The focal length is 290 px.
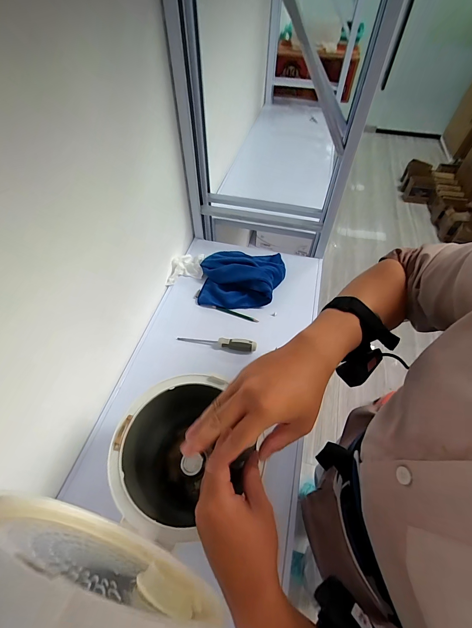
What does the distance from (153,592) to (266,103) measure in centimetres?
238.0

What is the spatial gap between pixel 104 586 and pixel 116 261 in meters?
0.74

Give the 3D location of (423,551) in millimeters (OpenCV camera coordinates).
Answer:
(156, 198, 241)

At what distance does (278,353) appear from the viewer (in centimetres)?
32.3

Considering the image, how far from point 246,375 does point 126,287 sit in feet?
2.15

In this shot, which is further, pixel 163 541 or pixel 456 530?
pixel 163 541

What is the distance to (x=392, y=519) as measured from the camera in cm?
28.0

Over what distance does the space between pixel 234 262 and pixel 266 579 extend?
642 millimetres

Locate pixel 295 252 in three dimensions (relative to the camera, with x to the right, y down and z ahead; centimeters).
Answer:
(45.5, -47.6, 223.2)

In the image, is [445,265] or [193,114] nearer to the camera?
[445,265]

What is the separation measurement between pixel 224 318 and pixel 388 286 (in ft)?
1.41

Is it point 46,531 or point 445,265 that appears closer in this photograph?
point 46,531

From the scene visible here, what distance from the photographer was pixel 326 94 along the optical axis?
0.61 metres

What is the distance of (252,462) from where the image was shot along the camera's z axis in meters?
0.34

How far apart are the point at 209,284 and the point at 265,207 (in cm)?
30.6

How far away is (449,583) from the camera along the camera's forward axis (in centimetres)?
21.1

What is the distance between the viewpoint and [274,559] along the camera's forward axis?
0.895ft

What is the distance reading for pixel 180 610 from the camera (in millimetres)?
206

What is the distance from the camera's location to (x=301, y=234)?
3.114 ft

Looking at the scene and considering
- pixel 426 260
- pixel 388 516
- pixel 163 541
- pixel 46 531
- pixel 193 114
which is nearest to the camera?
pixel 46 531

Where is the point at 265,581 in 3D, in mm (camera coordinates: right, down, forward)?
(26, 244, 264)

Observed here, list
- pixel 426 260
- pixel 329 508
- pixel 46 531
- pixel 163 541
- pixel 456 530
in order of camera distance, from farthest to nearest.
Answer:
pixel 329 508
pixel 426 260
pixel 163 541
pixel 46 531
pixel 456 530

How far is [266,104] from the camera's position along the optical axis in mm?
1940
